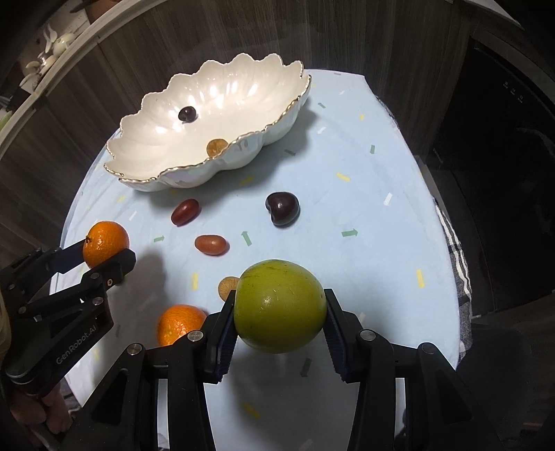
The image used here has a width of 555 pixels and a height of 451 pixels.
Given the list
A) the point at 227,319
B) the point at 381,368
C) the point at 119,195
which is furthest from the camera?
the point at 119,195

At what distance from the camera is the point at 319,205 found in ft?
0.633

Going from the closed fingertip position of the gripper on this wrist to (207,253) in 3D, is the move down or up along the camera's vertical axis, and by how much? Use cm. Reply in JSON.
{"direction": "up", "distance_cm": 2.4}

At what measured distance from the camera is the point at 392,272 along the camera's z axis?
155mm

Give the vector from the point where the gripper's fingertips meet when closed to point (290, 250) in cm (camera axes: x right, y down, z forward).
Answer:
(0.7, -2.7, 5.0)

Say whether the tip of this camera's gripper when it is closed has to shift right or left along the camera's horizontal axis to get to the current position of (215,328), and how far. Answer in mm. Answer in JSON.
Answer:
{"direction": "left", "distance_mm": 28}

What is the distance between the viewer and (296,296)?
88mm

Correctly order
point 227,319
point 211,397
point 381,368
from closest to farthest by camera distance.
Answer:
point 381,368, point 227,319, point 211,397

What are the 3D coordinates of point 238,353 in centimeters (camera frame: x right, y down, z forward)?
(-3.3, 8.9, 14.8)

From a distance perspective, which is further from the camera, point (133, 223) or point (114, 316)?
point (133, 223)

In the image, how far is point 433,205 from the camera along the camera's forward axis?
0.555ft

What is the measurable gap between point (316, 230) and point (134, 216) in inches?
8.65

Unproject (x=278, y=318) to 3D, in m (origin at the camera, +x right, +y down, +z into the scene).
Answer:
(-0.001, 0.033, 0.084)

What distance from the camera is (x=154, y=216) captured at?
0.718 ft

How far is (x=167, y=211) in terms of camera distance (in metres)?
0.219

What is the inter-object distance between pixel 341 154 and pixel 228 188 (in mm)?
128

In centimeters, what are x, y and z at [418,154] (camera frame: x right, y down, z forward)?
(56.1, -34.5, 69.4)

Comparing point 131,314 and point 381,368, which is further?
point 131,314

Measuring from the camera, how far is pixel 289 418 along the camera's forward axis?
0.392 feet

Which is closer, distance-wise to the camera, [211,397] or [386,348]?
[386,348]

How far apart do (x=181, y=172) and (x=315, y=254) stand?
0.426 feet

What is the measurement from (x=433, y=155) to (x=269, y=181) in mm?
737

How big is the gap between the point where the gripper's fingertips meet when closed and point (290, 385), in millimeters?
73

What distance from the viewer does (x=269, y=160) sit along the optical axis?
0.743ft

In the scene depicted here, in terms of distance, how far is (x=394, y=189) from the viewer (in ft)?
0.606

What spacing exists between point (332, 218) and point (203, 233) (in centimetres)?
12.3

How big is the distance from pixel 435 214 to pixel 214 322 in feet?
0.663
